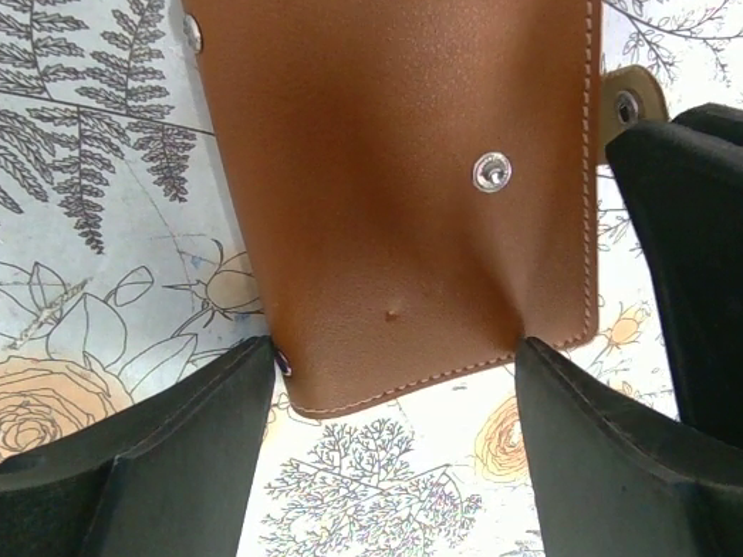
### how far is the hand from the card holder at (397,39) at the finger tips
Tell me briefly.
About 0.071 meters.

